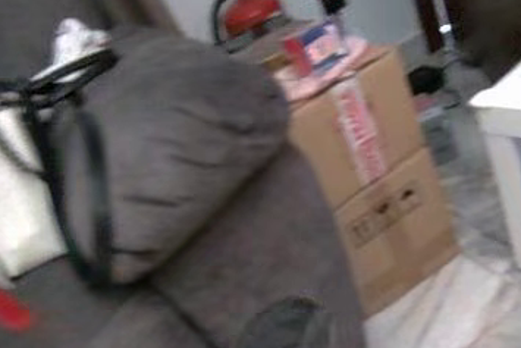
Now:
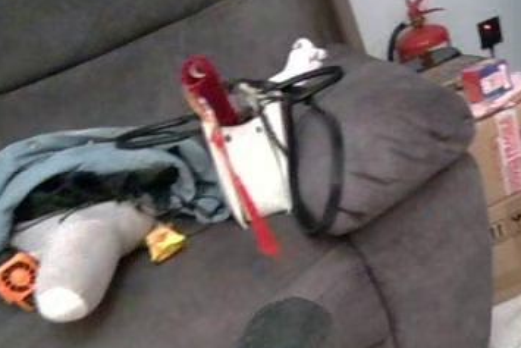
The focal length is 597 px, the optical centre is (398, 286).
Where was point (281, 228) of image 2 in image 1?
[52, 283]
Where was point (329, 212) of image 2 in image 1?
[102, 256]
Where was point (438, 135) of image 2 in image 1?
[235, 128]
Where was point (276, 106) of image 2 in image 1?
[11, 114]
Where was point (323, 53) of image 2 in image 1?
[102, 36]
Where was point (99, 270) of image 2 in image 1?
out of view
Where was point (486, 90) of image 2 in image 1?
[314, 59]
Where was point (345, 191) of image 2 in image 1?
[118, 224]
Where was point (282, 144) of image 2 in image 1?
[32, 166]
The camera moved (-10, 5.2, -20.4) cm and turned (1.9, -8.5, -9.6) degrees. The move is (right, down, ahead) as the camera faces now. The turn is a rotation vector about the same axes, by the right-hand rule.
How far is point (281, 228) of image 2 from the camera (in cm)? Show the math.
Same point in image 1: (52, 283)
Lens distortion: small
Corrected for the turn = (52, 283) rotated by (-1.9, 8.5, 9.6) degrees = (165, 256)
Disparity in x = 165 − 281 = -116 px
Pixels from centre = 165 − 398 = -233 px
Depth = (focal length × move right − pixels from centre × move ahead) / disparity = (597 × (-10) − (-233) × (-20.4)) / (-116) = (-5970 − 4753.2) / (-116) = -10723.2 / (-116) = 92.4 cm
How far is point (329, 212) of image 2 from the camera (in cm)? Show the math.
Same point in image 1: (102, 256)
Lens distortion: small
Corrected for the turn = (102, 256) rotated by (-1.9, 8.5, 9.6) degrees = (212, 238)
Disparity in x = 212 − 329 = -117 px
Pixels from centre = 212 − 398 = -186 px
Depth = (focal length × move right − pixels from centre × move ahead) / disparity = (597 × (-10) − (-186) × (-20.4)) / (-117) = (-5970 − 3794.4) / (-117) = -9764.4 / (-117) = 83.5 cm
